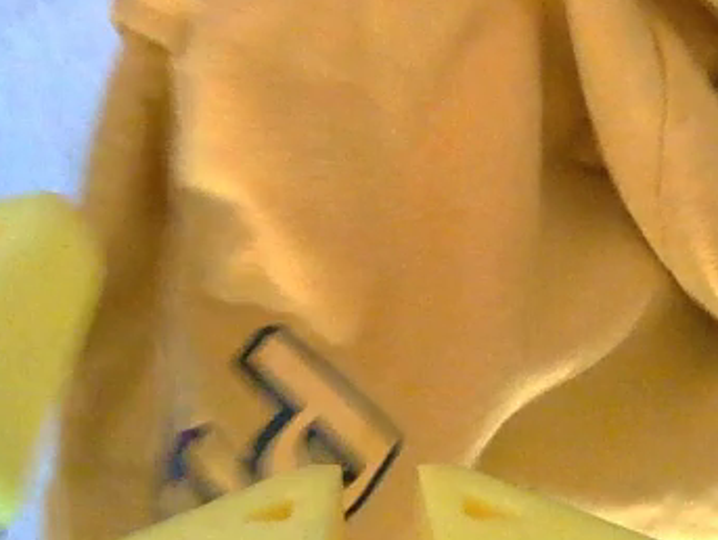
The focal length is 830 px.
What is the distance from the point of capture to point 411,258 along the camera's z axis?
15.3 cm

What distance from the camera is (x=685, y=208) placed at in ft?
0.501

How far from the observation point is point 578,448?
16.9 cm

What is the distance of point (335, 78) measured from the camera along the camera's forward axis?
0.480 ft

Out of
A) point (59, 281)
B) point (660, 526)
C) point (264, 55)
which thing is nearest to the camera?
point (59, 281)

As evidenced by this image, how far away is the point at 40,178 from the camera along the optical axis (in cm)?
31.9

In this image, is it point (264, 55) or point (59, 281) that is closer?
point (59, 281)

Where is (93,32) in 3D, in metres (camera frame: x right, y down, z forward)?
(-0.103, -0.092, 0.310)

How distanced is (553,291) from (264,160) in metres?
0.064

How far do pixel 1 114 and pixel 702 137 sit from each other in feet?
0.923

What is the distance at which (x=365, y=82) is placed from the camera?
149mm

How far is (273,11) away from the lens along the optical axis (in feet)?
0.460

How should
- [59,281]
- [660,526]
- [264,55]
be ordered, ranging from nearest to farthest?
[59,281] < [264,55] < [660,526]

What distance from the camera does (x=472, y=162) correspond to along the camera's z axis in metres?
0.154

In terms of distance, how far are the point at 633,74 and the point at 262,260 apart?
75 millimetres

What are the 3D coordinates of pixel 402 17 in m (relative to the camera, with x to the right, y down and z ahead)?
(0.008, -0.047, 0.150)

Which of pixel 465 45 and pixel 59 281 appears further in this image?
pixel 465 45

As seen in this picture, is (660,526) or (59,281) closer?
(59,281)

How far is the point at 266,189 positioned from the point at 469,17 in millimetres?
51

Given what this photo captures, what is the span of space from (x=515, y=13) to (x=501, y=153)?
0.089 ft

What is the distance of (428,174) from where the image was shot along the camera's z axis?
0.153 metres

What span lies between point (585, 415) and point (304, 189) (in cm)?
7.6

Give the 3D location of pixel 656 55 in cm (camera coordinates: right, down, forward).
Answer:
(5.5, -4.0, 14.9)
